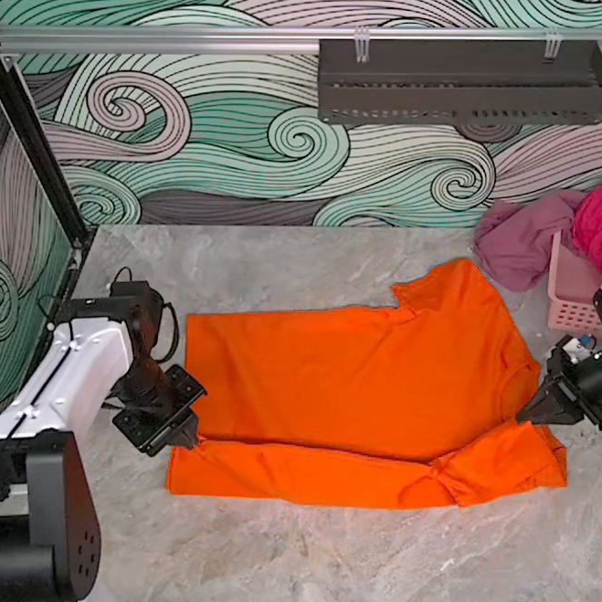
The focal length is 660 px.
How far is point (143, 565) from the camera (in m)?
0.854
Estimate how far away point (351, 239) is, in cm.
123.4
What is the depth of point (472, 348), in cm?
107.0
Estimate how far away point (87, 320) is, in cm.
63.6
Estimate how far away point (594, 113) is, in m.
0.925
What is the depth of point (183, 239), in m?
1.234
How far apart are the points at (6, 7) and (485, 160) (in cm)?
77.9
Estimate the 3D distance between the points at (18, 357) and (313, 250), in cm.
52.1
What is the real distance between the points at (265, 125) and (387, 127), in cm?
20.5
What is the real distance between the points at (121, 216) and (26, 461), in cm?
86.2
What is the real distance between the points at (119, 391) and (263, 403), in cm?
31.1
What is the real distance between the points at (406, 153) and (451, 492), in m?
0.574
